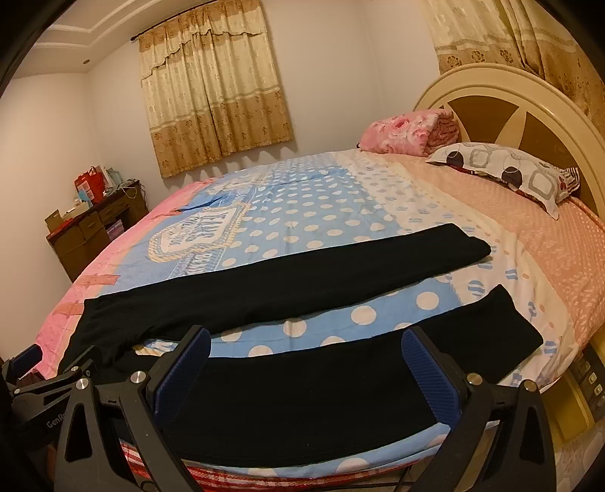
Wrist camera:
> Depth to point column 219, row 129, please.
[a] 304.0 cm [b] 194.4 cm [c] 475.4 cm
b
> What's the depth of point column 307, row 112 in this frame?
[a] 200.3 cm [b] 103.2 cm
a
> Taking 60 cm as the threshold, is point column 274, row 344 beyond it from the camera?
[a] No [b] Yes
a
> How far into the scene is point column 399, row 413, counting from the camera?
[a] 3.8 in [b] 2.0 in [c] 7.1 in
c
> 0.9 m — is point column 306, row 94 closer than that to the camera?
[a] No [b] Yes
a
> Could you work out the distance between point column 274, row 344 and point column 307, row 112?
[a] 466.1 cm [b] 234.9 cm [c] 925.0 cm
b
